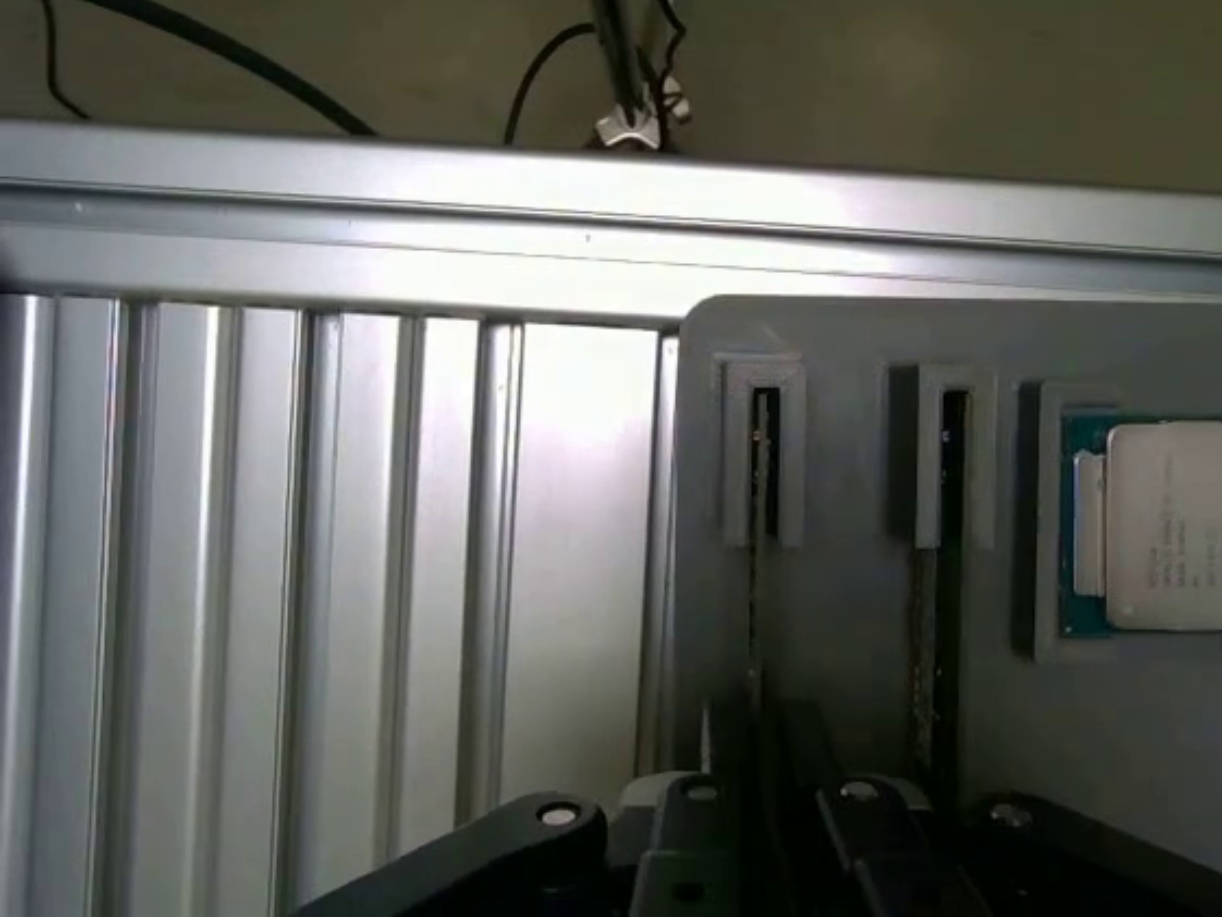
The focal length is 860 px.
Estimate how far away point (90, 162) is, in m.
0.186
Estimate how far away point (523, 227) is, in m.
0.191
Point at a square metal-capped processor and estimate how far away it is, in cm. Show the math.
Location: (1199, 486)
Endpoints: (1198, 421), (1198, 630)
Apparent size = 630 − 421 = 209 px
True size ≈ 4.2 cm
Distance from the camera = focal length × true size ÷ apparent size = 860 × 4.2 ÷ 209 = 17.3 cm
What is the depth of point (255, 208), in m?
0.190
